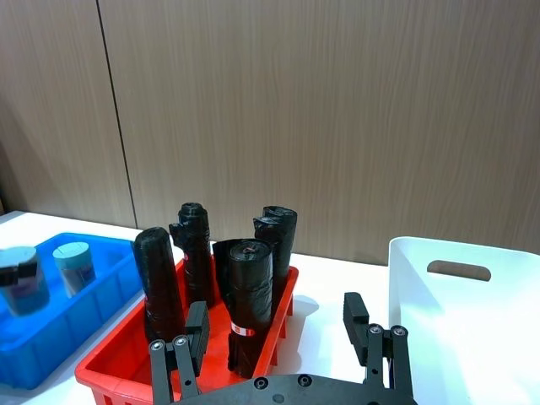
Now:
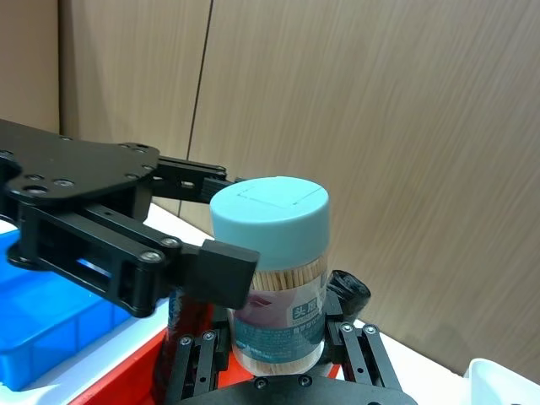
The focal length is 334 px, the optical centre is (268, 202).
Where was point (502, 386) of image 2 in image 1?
[418, 251]
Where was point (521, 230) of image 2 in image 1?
[403, 135]
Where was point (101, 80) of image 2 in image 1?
[24, 129]
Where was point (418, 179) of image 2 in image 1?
[317, 122]
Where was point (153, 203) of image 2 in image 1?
[110, 225]
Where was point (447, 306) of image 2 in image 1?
[375, 217]
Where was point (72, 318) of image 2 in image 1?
[62, 315]
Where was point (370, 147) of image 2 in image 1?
[273, 109]
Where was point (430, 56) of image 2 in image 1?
[291, 23]
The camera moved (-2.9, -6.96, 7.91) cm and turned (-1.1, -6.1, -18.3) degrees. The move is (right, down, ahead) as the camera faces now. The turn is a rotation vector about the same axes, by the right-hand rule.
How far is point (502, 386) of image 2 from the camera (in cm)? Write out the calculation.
Match in image 1: (418, 251)
Lens distortion: small
Without the rotation = (418, 251) rotated by (1.1, 6.1, 18.3) degrees = (438, 300)
Disparity in y = 300 - 386 = -86 px
Pixels from centre = 300 - 202 = 98 px
Depth = (focal length * move down - pixels from centre * move ahead) / disparity = (334 * (-6.96) - 98 * 7.91) / (-86) = (-2324.64 - 775.18) / (-86) = -3099.82 / (-86) = 36.0 cm
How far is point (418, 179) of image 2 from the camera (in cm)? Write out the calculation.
Match in image 1: (317, 122)
Lens distortion: small
Without the rotation = (317, 122) rotated by (1.1, 6.1, 18.3) degrees = (378, 139)
Disparity in x = 378 - 418 = -40 px
Pixels from centre = 378 - 268 = 110 px
Depth = (focal length * move right - pixels from centre * move ahead) / disparity = (334 * (-2.9) - 110 * 7.91) / (-40) = (-968.6 - 870.1) / (-40) = -1838.7 / (-40) = 46.0 cm
